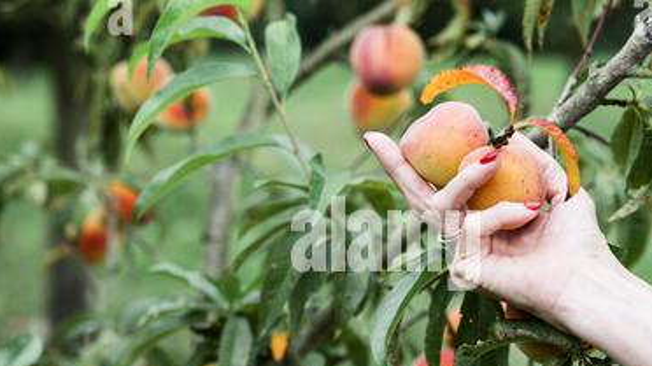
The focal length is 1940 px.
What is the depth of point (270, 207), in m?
1.52
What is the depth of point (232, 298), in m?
1.54
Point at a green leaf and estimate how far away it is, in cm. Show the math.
Pixel: (181, 93)
Opposite edges: (128, 130), (248, 63)
Size in pixels = sqrt((248 - 128)^2 + (130 - 63)^2) = 137 px
Actual size ≈ 9.8 cm
Distance = focal length * actual size / size in pixels = 1940 * 9.8 / 137 = 138.8 cm
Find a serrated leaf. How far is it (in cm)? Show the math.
Pixel: (195, 165)
Opposite edges: (137, 200), (269, 135)
Size in pixels = sqrt((269 - 137)^2 + (200 - 135)^2) = 147 px
Actual size ≈ 10.7 cm
Distance = focal length * actual size / size in pixels = 1940 * 10.7 / 147 = 141.2 cm
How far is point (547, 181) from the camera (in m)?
1.19
